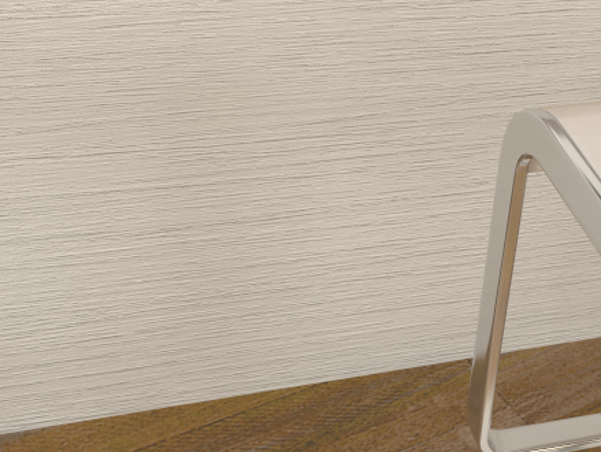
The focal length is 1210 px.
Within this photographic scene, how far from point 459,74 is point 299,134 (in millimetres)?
216

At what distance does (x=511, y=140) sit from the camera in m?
1.06

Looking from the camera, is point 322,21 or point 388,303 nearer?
point 322,21

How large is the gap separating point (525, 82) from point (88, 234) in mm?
588

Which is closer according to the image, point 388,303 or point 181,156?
point 181,156

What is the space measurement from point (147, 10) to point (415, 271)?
55 cm

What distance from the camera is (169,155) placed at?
1.51 meters

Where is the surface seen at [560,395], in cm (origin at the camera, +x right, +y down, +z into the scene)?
(39, 25, 178)

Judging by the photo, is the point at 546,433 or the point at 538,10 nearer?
the point at 546,433

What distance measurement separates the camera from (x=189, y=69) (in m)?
1.45

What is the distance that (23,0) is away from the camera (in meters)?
1.36

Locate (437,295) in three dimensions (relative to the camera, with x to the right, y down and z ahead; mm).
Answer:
(198, 100, 1752)

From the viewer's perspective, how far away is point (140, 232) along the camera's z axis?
1.57 metres

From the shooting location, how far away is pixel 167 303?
5.40 ft

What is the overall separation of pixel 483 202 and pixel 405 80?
0.24m

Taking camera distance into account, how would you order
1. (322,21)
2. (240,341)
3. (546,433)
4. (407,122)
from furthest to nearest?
(240,341) > (407,122) > (322,21) > (546,433)

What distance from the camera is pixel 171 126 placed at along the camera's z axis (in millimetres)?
1492

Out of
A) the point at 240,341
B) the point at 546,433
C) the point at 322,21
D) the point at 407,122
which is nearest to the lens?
the point at 546,433

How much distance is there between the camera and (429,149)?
5.24 ft

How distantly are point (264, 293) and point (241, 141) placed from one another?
9.8 inches

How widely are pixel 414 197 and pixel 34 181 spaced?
488 millimetres

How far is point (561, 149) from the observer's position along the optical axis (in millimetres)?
950

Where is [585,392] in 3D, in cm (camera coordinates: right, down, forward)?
(43, 25, 178)
